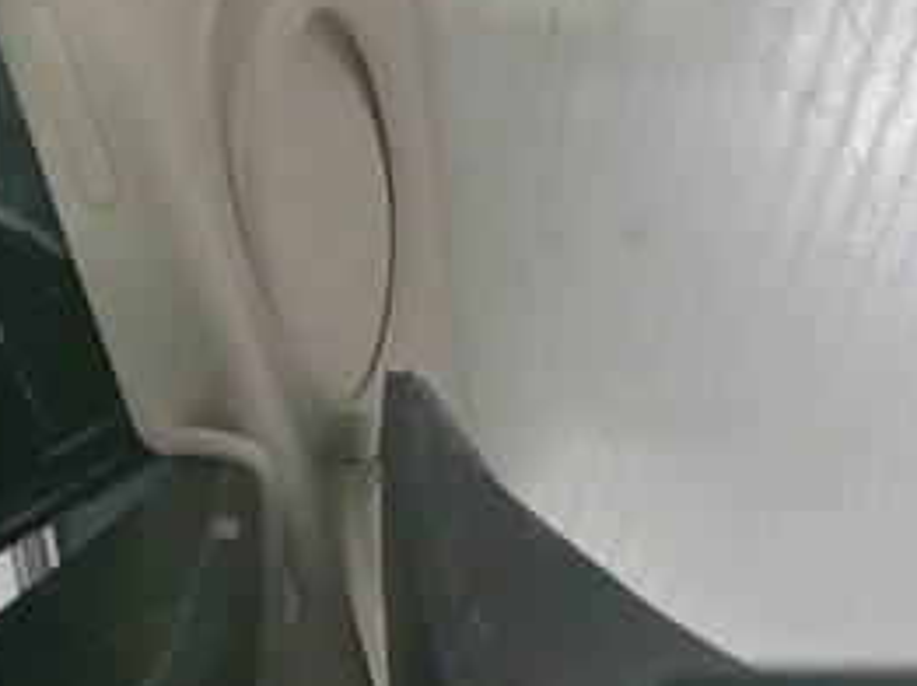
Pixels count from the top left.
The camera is 18.6 centimetres above the table.
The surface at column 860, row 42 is 0.0 centimetres above the table.
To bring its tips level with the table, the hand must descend 4.6 centimetres.
